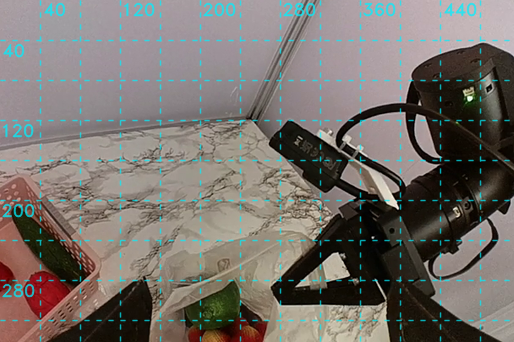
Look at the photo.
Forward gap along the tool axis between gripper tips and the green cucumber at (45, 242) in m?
approx. 0.17 metres
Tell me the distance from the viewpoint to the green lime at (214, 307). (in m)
approx. 0.27 metres
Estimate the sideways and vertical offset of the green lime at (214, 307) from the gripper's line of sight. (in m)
left by 0.06 metres, down by 0.17 metres
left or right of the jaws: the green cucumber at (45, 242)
left
